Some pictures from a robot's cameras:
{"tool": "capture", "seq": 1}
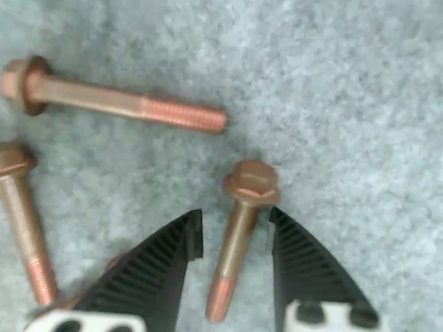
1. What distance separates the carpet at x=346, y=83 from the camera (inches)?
4.2 inches
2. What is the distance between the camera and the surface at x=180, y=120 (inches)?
4.2 inches
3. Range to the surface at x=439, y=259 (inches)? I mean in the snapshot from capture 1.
4.9 inches
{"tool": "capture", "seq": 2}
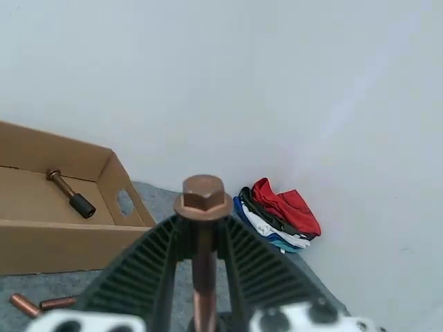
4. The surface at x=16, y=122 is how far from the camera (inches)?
17.5 inches
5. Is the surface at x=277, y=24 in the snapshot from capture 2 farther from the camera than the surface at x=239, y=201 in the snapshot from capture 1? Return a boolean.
True
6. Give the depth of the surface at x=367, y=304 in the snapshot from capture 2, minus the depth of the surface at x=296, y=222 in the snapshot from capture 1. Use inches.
21.4 inches
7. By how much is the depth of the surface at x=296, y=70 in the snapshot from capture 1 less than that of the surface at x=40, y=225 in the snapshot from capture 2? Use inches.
7.2 inches
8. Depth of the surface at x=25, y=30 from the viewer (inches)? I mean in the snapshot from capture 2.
15.2 inches
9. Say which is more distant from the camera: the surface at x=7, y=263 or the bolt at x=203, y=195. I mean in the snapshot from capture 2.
The surface at x=7, y=263
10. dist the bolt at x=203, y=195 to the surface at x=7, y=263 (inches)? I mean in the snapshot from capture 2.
10.9 inches
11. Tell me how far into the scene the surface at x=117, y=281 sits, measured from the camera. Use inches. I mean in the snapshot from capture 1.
3.5 inches
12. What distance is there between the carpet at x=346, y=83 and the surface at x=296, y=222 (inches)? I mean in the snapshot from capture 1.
2.0 inches
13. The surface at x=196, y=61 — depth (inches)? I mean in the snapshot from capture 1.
4.3 inches
